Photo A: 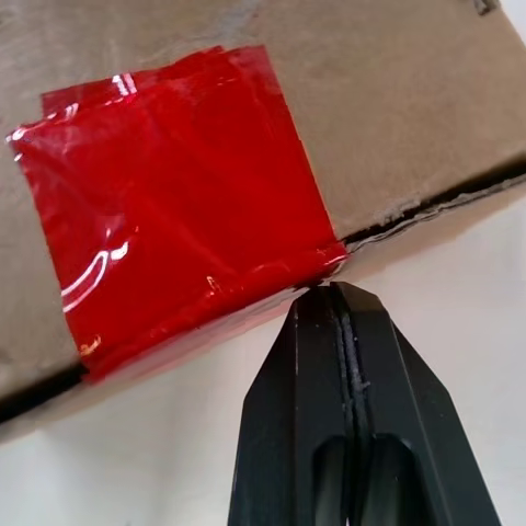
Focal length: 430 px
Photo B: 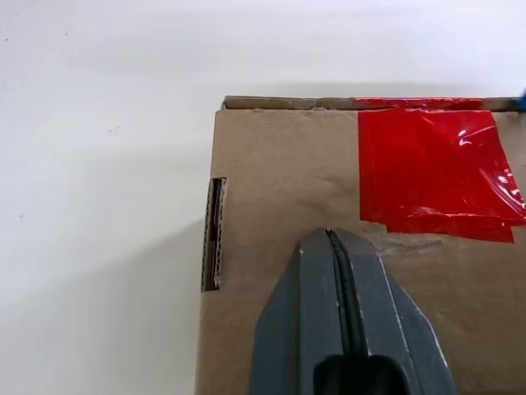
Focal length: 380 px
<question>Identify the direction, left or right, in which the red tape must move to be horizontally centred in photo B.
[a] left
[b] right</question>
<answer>[a] left</answer>
